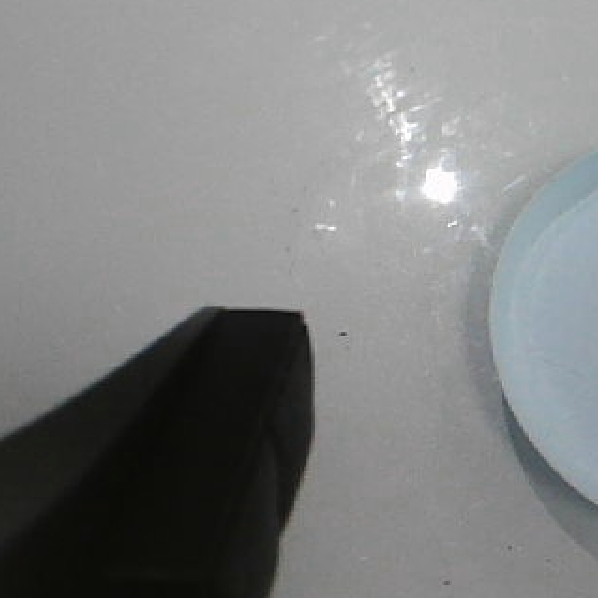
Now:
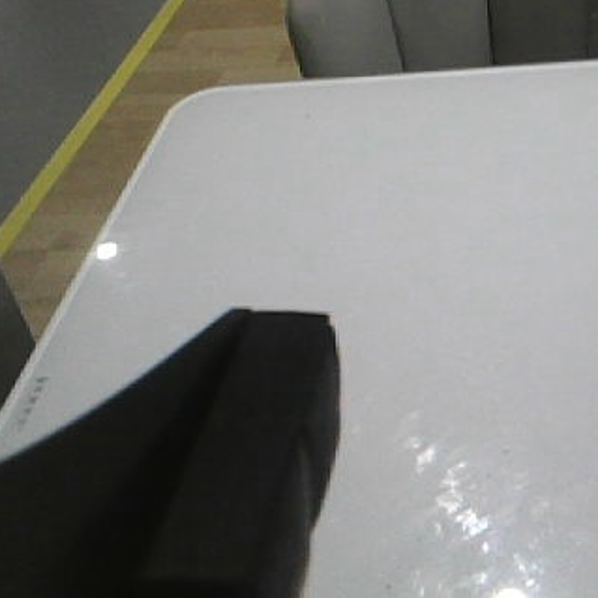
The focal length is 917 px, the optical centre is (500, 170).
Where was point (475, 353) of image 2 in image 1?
out of view
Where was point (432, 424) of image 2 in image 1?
[327, 49]
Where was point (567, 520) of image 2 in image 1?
[480, 140]
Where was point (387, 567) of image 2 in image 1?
[292, 198]
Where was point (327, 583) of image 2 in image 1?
[229, 218]
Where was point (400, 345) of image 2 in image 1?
out of view
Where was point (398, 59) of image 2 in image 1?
out of view
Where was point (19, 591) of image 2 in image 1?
on the gripper
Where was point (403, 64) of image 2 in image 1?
out of view
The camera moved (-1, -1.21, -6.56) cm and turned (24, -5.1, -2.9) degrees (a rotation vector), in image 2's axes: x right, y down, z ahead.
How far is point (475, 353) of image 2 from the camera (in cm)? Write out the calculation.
In image 1: out of view, so can't triangulate
Estimated depth ~ 59.9 cm
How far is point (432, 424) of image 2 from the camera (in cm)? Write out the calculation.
In image 1: (327, 49)
Lens distortion: small
With the camera's turn undone = (327, 49) rotated by (-24, 5.1, 2.9) degrees = (404, 434)
Parallax in x = 404 - 432 = -28 px
Pixels from centre = 404 - 500 = -96 px
Depth = (focal length * move right - pixels from centre * move ahead) / parallax = (917 * (-1) - (-96) * (-6.56)) / (-28) = (-917 - 629.76) / (-28) = -1546.76 / (-28) = 55.2 cm
